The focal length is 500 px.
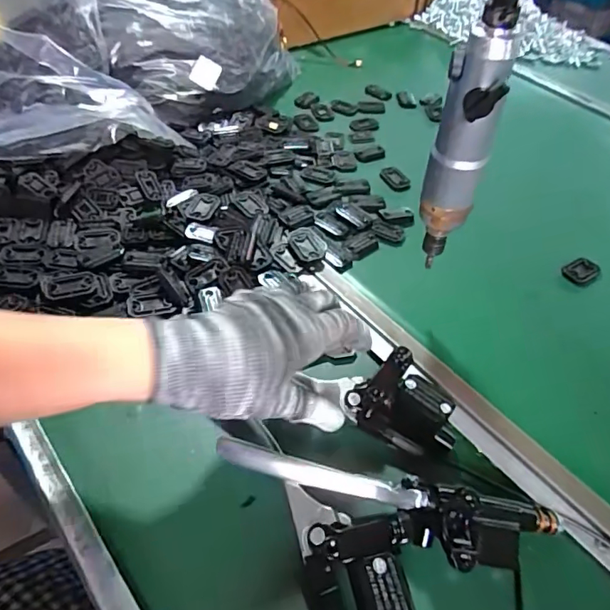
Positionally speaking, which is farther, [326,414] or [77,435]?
[77,435]

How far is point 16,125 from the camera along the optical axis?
19.18 inches

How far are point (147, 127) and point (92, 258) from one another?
0.560 ft

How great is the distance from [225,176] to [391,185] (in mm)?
200

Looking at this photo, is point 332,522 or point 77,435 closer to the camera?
point 332,522

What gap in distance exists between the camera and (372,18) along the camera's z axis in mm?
918

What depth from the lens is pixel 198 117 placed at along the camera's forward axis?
0.661 metres

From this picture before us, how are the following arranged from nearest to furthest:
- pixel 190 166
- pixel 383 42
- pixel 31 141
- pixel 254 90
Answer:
1. pixel 31 141
2. pixel 190 166
3. pixel 254 90
4. pixel 383 42

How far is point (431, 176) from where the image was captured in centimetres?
36.3

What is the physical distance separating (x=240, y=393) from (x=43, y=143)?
386mm

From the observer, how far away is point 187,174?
578 mm

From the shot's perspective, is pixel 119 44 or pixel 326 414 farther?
pixel 119 44

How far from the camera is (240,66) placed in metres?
0.673

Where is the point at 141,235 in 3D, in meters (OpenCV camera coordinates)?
(-0.164, -0.069, 0.507)

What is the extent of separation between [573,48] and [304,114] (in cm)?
63.1

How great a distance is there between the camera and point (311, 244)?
0.511 m

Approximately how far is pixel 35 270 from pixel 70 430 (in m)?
0.174

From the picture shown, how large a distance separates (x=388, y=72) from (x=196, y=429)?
0.756 m

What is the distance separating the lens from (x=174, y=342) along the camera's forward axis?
0.283 metres

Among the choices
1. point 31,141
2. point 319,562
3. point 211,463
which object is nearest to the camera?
point 319,562

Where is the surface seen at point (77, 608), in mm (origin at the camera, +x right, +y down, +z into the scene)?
(-179, 238, 397)

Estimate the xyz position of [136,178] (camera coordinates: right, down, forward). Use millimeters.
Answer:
(-185, -139, 554)

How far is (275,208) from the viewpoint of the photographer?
1.791 ft
